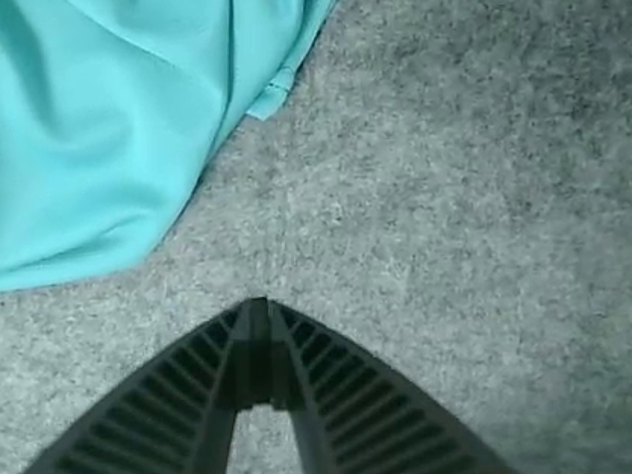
<question>From the camera, how far is the teal shirt located at (56, 94)? (Unit: inches)</question>
<answer>around 8.0 inches</answer>
<question>From the camera, how far is the point at (335, 268)? (Unit: inches)</question>
<answer>around 9.0 inches</answer>
<question>From the camera, how far is the point at (238, 35)? (Unit: inches)</question>
<answer>around 7.6 inches</answer>
<question>From the camera, how far is the point at (411, 34)? (Unit: inches)</question>
<answer>around 8.1 inches</answer>
<question>From the camera, how far is the point at (41, 297)? (Unit: inches)</question>
<answer>around 9.4 inches</answer>
<question>From the camera, how far is the point at (358, 241)? (Unit: inches)</question>
<answer>around 8.8 inches</answer>
<question>Could you tell me how far apart the point at (41, 297) and the teal shirt located at (56, 94) really are? (Unit: inches)</question>
<answer>around 2.9 inches</answer>
